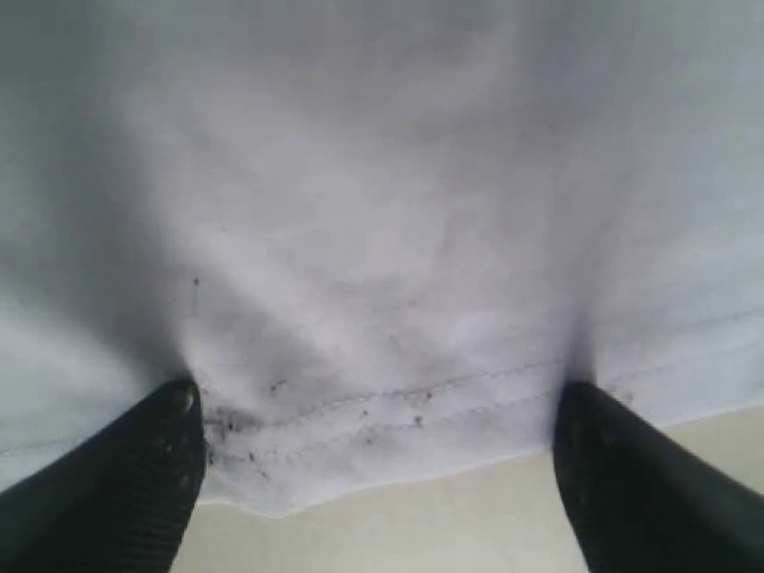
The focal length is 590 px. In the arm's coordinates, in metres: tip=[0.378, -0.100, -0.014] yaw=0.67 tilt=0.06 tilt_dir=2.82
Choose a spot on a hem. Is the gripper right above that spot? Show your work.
Hem: at (400, 411)
Spot straight below the gripper: (377, 418)
Error right in the picture ≈ 0.005 m
Error up in the picture ≈ 0.001 m
Picture right, in the arm's axes = (cos(yaw), sin(yaw)) = (cos(0.67), sin(0.67)) = (0.784, 0.621)
Picture up, in the arm's axes = (-sin(yaw), cos(yaw)) = (-0.621, 0.784)
Move = error right · picture right + error up · picture up = 0.005 · (0.784, 0.621) + 0.001 · (-0.621, 0.784) = (0.003, 0.004) m
Target = tip + move = (0.378, -0.100) + (0.003, 0.004) = (0.381, -0.096) m
Length of the move = √(0.003² + 0.004²) = 0.005 m
Lined up (within 0.02 m)? 0.005 < 0.02, so yes
